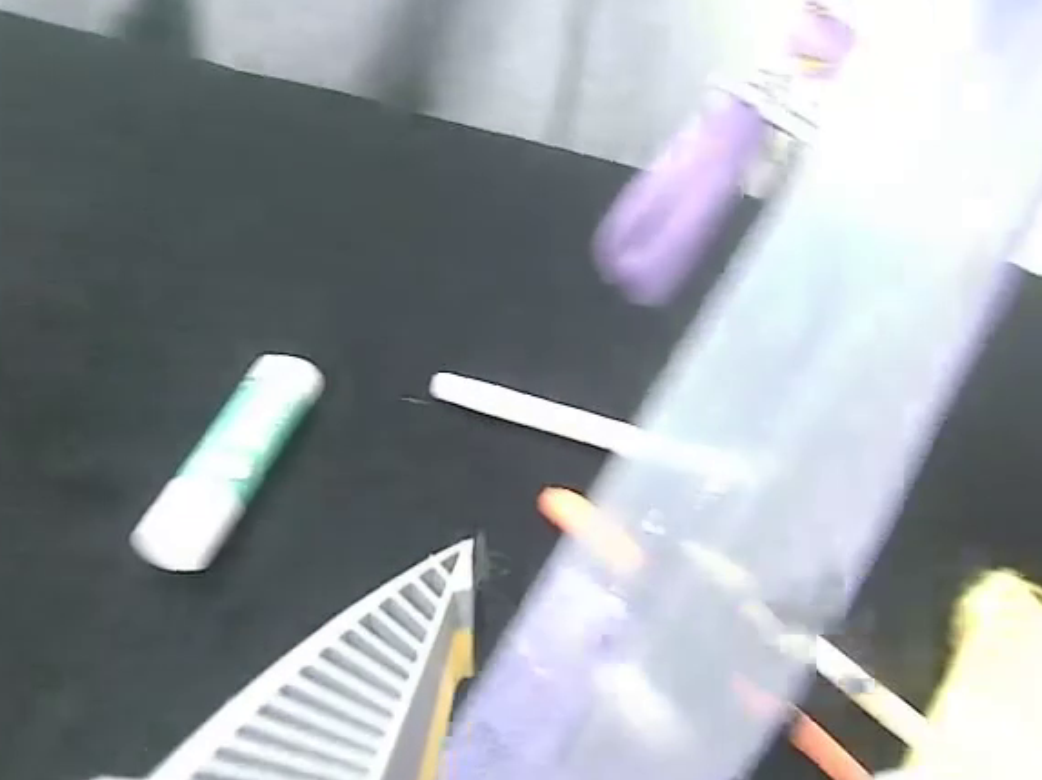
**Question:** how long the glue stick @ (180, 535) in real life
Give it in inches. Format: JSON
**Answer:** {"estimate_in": 3.5}

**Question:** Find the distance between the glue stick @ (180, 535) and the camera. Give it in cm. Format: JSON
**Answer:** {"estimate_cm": 25.9}

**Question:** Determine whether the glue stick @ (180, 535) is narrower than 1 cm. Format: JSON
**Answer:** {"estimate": false}

